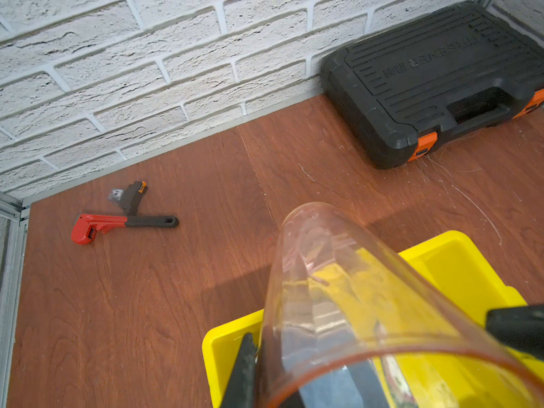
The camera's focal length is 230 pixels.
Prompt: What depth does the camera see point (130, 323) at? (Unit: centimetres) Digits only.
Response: 38.6

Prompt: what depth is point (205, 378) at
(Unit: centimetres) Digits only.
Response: 34.3

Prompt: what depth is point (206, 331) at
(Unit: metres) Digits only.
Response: 0.372

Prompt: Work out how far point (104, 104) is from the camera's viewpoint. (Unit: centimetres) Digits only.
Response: 45.5

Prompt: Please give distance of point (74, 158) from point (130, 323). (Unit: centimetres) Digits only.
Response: 38.7

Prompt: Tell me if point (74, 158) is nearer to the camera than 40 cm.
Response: no

